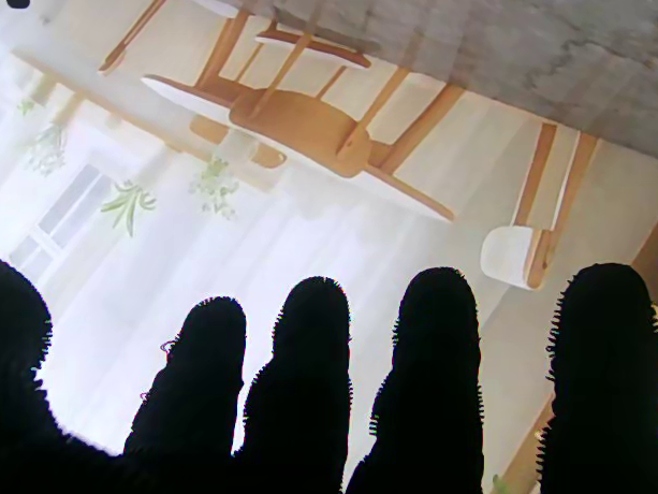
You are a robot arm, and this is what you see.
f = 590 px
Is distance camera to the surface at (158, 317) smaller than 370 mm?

no

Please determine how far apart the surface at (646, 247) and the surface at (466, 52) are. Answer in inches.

7.6 in

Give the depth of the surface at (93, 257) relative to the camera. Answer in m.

0.599 m

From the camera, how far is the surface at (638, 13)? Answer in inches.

11.1 in

